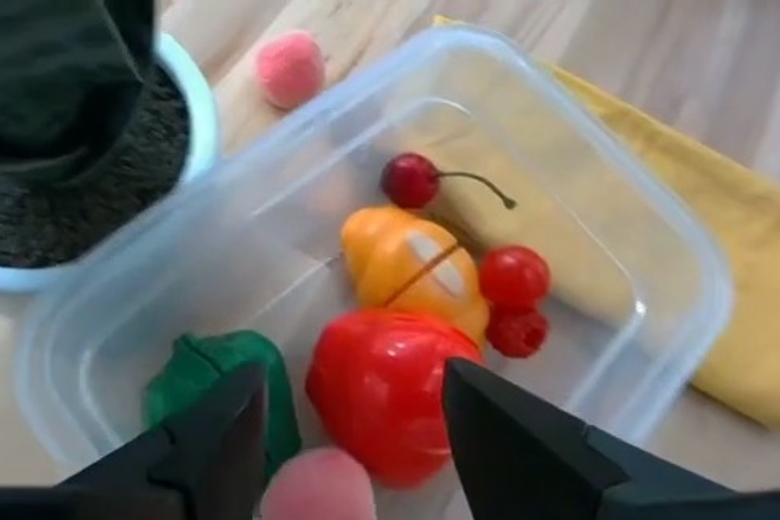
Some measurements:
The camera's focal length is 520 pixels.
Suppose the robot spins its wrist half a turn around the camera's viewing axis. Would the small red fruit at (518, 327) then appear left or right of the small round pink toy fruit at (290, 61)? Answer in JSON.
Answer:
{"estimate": "left"}
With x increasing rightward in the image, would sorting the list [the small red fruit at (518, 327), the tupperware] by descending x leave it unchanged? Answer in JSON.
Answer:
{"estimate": "yes"}
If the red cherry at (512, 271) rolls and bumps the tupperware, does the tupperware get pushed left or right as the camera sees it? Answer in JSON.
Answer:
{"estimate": "left"}
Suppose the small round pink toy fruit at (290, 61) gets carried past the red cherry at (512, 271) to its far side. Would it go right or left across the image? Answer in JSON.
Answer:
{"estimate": "right"}
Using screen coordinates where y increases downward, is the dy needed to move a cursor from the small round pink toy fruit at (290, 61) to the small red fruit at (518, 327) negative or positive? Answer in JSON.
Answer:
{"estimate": "positive"}
